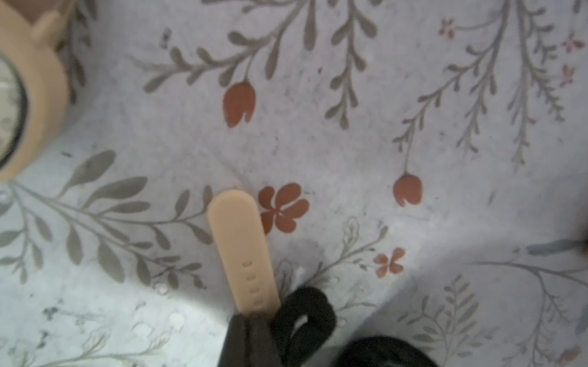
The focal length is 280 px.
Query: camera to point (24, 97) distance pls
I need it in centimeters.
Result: I'd estimate 4.2 cm.
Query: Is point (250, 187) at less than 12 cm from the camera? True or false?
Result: true
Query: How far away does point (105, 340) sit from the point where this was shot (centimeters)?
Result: It's about 8.6 cm away.
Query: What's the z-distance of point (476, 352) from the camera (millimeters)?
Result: Looks like 138 mm.
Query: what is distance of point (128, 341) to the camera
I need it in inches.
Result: Looks like 3.5 in.
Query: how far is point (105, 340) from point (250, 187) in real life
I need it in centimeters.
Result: Around 7.0 cm.
